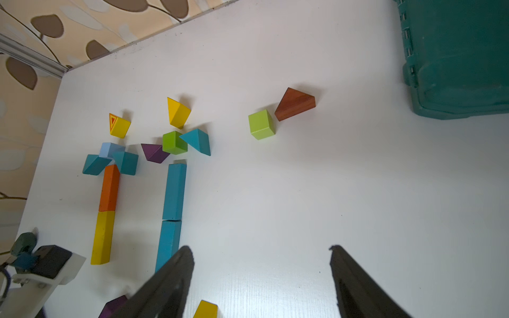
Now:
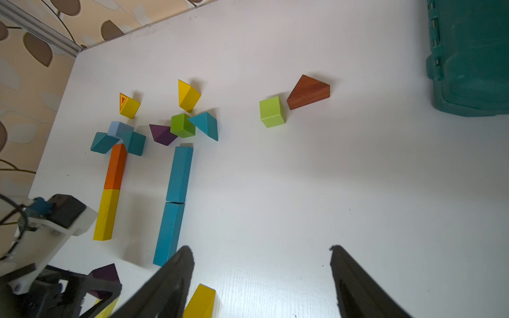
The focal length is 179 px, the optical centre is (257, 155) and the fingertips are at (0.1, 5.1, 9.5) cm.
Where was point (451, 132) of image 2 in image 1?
[429, 133]
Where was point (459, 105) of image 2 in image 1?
[435, 110]
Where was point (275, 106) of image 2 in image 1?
[263, 120]
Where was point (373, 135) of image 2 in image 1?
[359, 141]
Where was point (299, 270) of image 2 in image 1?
[297, 278]
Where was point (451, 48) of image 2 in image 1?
[423, 58]
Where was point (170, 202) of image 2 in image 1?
[167, 220]
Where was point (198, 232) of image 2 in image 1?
[196, 247]
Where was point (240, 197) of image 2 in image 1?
[235, 209]
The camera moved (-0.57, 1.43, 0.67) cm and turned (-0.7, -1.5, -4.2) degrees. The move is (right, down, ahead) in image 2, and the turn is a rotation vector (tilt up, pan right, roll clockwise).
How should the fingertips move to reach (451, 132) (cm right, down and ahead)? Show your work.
Match in image 1: (429, 133)
Lens distortion: small, but non-square pixels can throw off triangulation
Depth ≈ 20.2 cm
Right of the camera = (x - centre x) * depth / focal length = (451 - 257) * 20.2 / 179 = 21.9 cm
Down from the camera = (y - centre y) * depth / focal length = (132 - 155) * 20.2 / 179 = -2.6 cm
Offset = (right, down, depth) - fingertips = (21.9, -2.6, 20.2) - (0.1, 5.1, 9.5) = (21.8, -7.7, 10.7) cm
If I closed now, would that point be between the fingertips? no
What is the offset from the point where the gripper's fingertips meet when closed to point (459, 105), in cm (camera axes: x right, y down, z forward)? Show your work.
Match in image 1: (435, 110)
Lens distortion: small
Without the rotation = (435, 110) rotated by (0.7, 1.5, 4.2) degrees = (448, 120)
Shift in y = 120 - 105 = 15 px
Pixels from centre = 120 - 155 = -35 px
Depth = (focal length * move down - pixels from centre * move ahead) / shift = (179 * 1.43 - (-35) * 0.67) / 15 = (255.97 - (-23.45)) / 15 = 279.42 / 15 = 18.6 cm
Right of the camera ≈ 21.1 cm
Down from the camera ≈ -4.9 cm
Offset = (right, down, depth) - fingertips = (21.1, -4.9, 18.6) - (0.1, 5.1, 9.5) = (21.0, -10.0, 9.1) cm
If I closed now, would that point be between the fingertips? no
